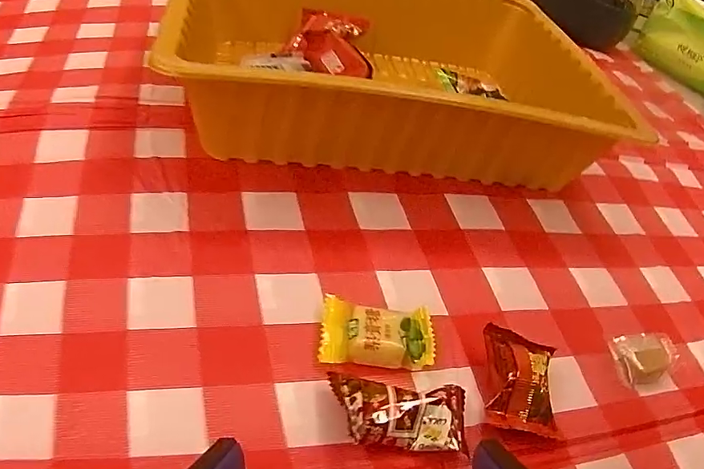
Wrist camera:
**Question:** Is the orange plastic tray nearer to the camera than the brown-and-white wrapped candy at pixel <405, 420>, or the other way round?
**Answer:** The brown-and-white wrapped candy.

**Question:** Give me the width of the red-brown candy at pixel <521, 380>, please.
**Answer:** The red-brown candy at pixel <521, 380>: about 0.026 m.

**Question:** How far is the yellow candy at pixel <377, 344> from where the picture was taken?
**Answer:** 0.230 m or so.

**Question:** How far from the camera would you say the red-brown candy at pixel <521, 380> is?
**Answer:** It's about 0.224 m away.

